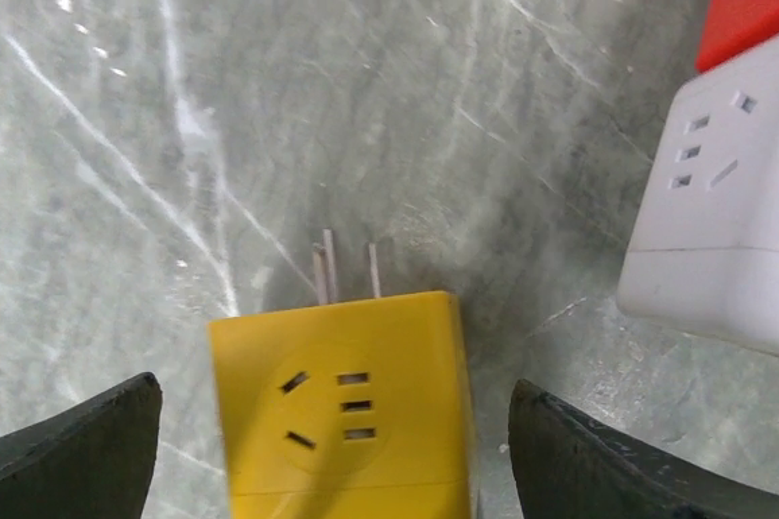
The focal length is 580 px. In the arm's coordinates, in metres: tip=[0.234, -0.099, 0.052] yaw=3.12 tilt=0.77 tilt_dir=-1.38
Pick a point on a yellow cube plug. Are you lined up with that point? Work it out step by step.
Yellow cube plug: at (341, 374)
Spot straight below the gripper: (334, 388)
Gap right in the image ≈ 0.005 m
Gap up in the image ≈ 0.007 m
Image right, in the arm's axes = (cos(yaw), sin(yaw)) = (cos(3.12), sin(3.12)) = (-1.000, 0.022)
Image up, in the arm's axes = (-sin(yaw), cos(yaw)) = (-0.022, -1.000)
Move = gap right × image right + gap up × image up = 0.005 × (-1.000, 0.022) + 0.007 × (-0.022, -1.000) = (-0.005, -0.007) m
Goal = tip + move = (0.234, -0.099) + (-0.005, -0.007) = (0.229, -0.106) m
Length of the move = √((-0.005)² + (-0.007)²) = 0.009 m
Lined up (within 0.02 m)? 0.009 < 0.02, so yes
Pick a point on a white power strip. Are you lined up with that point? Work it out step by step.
White power strip: at (778, 256)
Spot straight below the gripper: (334, 388)
Gap right in the image ≈ 0.083 m
Gap up in the image ≈ 0.036 m
Image right, in the arm's axes = (cos(yaw), sin(yaw)) = (cos(3.12), sin(3.12)) = (-1.000, 0.022)
Image up, in the arm's axes = (-sin(yaw), cos(yaw)) = (-0.022, -1.000)
Move = gap right × image right + gap up × image up = 0.083 × (-1.000, 0.022) + 0.036 × (-0.022, -1.000) = (-0.084, -0.034) m
Goal = tip + move = (0.234, -0.099) + (-0.084, -0.034) = (0.150, -0.133) m
Length of the move = √((-0.084)² + (-0.034)²) = 0.091 m
Lined up (within 0.02 m)? 0.091 ≥ 0.02, so no
